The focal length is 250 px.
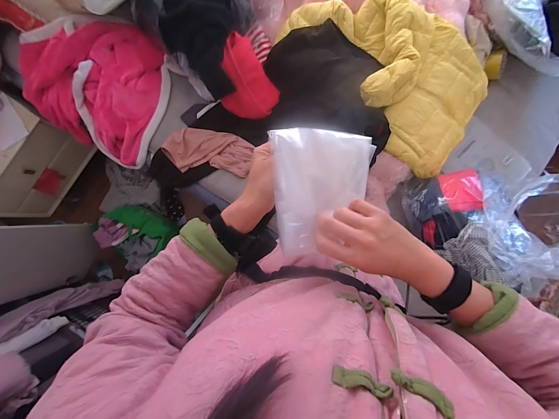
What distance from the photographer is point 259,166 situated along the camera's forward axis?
0.36m

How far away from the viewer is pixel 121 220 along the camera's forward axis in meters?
1.26

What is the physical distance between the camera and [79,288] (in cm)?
127.3

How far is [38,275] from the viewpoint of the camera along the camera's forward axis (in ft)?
3.81

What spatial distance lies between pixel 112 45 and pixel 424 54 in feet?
3.38

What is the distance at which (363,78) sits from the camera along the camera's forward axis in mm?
777

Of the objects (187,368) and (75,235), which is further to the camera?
(75,235)

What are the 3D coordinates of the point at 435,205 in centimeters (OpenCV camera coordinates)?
(47.0, -1.1, 76.5)

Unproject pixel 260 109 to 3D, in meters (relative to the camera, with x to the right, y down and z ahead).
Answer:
(-0.066, -0.344, 0.876)

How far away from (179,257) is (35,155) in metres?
1.27

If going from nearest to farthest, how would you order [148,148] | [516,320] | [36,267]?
1. [516,320]
2. [148,148]
3. [36,267]

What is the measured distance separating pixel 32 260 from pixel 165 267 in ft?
4.06

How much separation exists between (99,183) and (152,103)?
798 millimetres

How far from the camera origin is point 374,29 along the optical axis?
78.5cm

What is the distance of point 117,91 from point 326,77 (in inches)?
29.08

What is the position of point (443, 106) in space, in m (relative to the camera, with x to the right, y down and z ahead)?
(0.509, -0.321, 0.790)

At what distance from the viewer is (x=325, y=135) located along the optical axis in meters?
0.36

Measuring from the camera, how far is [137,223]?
125.8 cm

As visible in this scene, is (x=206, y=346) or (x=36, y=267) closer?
(x=206, y=346)

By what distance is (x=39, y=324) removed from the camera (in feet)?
3.28

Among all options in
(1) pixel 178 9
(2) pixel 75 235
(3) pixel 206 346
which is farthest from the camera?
(2) pixel 75 235

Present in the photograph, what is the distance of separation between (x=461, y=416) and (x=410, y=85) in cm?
83.2

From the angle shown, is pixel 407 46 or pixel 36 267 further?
pixel 36 267
